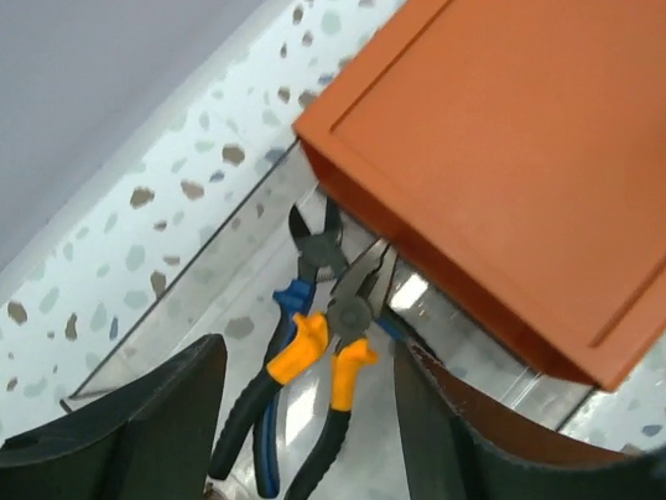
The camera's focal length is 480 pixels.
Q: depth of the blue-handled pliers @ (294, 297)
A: 24 cm
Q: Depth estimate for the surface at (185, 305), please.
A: 35 cm
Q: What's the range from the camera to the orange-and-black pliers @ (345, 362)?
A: 23 cm
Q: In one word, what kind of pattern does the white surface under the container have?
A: Speckled
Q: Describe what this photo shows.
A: Two plier-type hand tools lie overlapping in a clear container on a speckled surface, one with yellow-orange and black handles and the other with blue and black handles. A large orange box-like object covers the upper right. Two dark gripper fingers reach in from the bottom edge.
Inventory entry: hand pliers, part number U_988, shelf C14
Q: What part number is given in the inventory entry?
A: U_988
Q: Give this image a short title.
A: Hand tools beside an orange box
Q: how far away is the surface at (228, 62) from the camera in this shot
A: 38 cm
